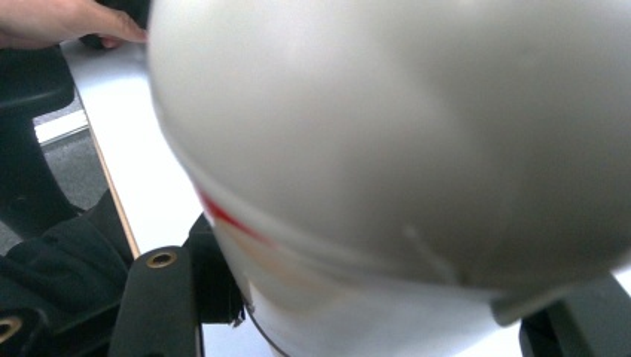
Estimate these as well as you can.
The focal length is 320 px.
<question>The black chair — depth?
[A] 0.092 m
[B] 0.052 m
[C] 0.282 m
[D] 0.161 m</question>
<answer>[C]</answer>
